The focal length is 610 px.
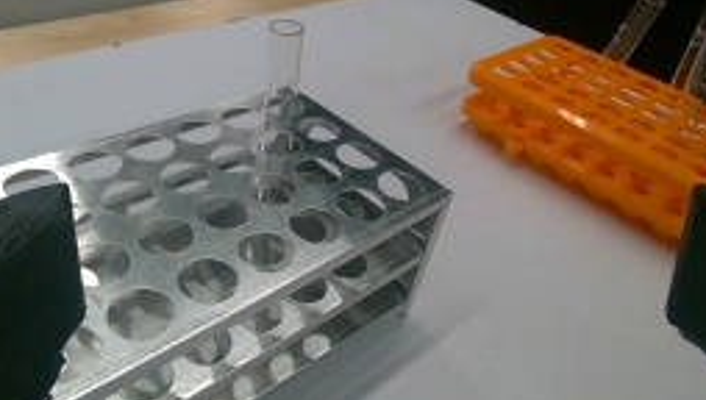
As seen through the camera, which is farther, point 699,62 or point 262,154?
point 699,62

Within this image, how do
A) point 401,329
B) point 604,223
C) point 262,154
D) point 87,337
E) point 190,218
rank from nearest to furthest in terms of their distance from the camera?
point 87,337 → point 190,218 → point 262,154 → point 401,329 → point 604,223

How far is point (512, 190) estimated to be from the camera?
0.40 metres

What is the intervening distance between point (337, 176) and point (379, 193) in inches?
0.71

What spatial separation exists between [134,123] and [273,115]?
0.14m

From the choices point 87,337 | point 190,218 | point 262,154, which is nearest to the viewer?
point 87,337

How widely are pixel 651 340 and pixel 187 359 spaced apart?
0.23 metres

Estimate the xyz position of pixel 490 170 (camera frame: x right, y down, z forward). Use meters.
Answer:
(0.090, -0.019, 0.408)

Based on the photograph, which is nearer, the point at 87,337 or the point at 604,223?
the point at 87,337

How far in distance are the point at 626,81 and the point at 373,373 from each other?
0.30 m

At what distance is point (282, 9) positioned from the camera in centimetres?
61.6

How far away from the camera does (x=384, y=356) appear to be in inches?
10.57

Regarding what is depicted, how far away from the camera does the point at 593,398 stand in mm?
274

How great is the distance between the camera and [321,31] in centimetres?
53.9

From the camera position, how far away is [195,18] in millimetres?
562

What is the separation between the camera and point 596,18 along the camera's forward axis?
3.910 feet

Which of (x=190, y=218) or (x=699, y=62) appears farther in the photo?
(x=699, y=62)

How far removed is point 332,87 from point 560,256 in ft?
0.68

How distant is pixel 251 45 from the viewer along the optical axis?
490mm

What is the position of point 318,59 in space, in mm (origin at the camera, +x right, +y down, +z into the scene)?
(-29, -115, 491)

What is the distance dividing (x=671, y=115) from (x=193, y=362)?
35.4cm

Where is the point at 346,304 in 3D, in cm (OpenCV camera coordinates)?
(-0.3, 4.0, 23.4)

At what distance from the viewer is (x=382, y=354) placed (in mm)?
269
